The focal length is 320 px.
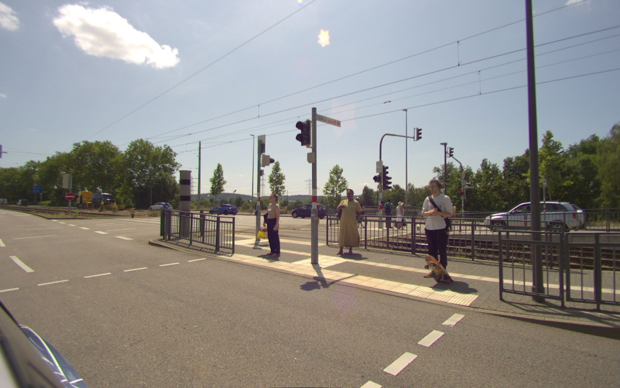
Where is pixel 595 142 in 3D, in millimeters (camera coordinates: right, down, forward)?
(52234, -8762, 57926)

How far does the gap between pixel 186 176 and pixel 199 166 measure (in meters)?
48.7

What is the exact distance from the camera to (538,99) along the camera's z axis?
455cm

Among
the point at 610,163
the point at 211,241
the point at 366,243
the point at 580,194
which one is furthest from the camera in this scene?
the point at 580,194

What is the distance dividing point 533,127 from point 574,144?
242 ft

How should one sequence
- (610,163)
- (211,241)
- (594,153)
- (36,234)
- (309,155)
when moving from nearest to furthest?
(309,155), (211,241), (36,234), (610,163), (594,153)

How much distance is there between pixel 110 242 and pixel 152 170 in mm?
69498

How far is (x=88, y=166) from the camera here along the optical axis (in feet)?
261

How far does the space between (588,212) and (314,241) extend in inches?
471

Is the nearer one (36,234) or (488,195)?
(36,234)

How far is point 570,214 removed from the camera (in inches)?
592

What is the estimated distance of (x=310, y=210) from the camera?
7.37 m

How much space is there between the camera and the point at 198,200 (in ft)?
191

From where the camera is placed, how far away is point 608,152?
47.2 metres

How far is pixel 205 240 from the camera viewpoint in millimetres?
11080

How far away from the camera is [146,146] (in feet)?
221

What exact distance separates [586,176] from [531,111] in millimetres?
59140

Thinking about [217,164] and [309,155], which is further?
[217,164]

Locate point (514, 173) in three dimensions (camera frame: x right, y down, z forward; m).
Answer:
(35.51, -3.15, 54.54)

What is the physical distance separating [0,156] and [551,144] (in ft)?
161

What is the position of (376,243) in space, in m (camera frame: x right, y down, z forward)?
(2.41, 1.68, 10.94)

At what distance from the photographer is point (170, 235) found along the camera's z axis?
430 inches

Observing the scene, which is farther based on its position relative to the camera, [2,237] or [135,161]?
[135,161]
